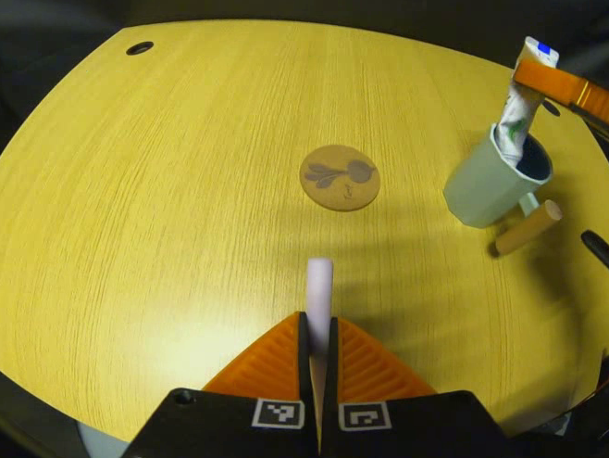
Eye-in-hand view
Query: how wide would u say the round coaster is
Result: 8.7 centimeters
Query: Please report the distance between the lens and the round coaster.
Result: 31.1 centimeters
